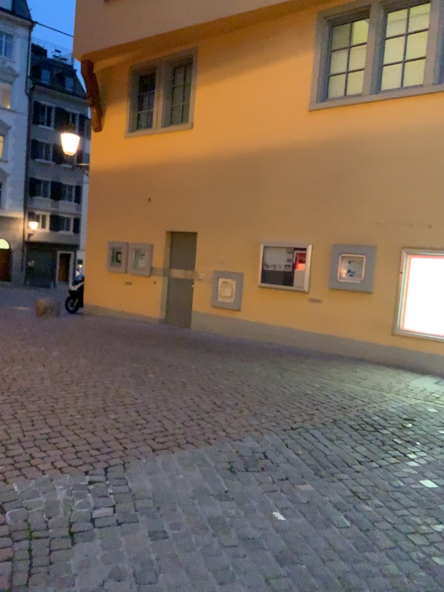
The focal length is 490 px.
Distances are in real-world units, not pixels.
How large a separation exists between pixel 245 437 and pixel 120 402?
130cm

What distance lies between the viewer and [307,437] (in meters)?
4.04

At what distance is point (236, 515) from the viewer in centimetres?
270

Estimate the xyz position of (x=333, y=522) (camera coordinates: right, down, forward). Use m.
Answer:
(0.61, 1.27, 2.69)

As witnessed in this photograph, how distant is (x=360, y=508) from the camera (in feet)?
9.42

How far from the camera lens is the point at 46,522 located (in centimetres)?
250

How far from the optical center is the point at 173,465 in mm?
3295

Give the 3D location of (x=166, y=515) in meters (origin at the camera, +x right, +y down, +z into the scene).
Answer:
(-0.29, 1.21, 2.65)

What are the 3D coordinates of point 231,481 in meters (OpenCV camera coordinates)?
(0.06, 1.21, 3.12)

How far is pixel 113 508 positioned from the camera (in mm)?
2684

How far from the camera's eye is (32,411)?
4.09 m

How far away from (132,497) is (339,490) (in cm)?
129

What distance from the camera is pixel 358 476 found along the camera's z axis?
3.33 meters

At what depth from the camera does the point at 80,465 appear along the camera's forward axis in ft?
10.5
